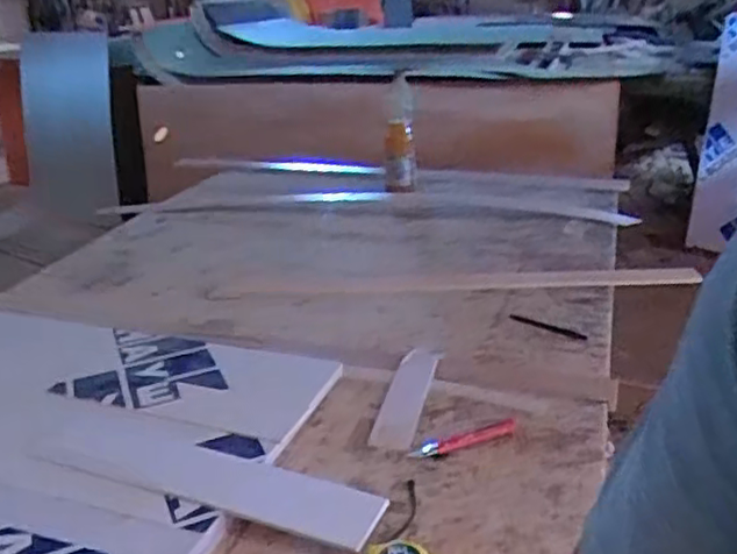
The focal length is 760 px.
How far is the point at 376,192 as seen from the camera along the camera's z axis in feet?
6.72

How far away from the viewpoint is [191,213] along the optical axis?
2051mm

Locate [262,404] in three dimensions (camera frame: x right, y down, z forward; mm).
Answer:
(-152, 182, 1086)

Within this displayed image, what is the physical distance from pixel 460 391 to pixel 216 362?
1.269 ft

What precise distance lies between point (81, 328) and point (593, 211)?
124.9 cm

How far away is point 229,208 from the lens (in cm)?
213.7

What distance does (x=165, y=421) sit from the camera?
41.17 inches

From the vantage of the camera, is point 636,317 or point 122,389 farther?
point 636,317

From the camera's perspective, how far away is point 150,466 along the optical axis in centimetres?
94.5

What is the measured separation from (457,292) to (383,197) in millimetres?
602

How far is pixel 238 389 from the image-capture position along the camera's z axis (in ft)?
3.71

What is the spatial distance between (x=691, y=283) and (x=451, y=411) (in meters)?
0.72

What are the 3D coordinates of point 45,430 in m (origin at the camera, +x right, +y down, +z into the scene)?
(-0.434, 0.206, 1.022)

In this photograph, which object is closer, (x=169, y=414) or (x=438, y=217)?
(x=169, y=414)

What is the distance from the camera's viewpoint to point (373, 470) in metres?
0.98

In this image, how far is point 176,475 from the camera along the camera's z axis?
0.92 m

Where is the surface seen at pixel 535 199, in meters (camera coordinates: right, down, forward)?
(0.438, -0.203, 1.994)

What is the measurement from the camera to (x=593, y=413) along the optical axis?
42.54 inches

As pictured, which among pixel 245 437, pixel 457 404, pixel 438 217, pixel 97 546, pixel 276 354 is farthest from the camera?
pixel 438 217

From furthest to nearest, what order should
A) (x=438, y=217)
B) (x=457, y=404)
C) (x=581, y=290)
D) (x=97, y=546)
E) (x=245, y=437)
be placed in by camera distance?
(x=438, y=217) → (x=581, y=290) → (x=457, y=404) → (x=245, y=437) → (x=97, y=546)

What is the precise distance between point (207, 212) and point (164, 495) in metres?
1.28

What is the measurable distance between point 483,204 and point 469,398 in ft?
3.03
